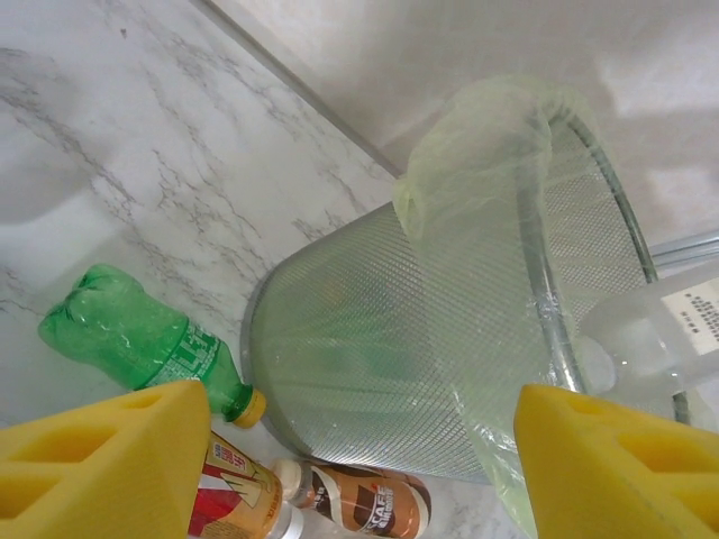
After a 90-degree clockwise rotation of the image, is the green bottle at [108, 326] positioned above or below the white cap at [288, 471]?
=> Above.
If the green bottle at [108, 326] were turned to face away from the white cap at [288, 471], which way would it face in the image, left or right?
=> Left.
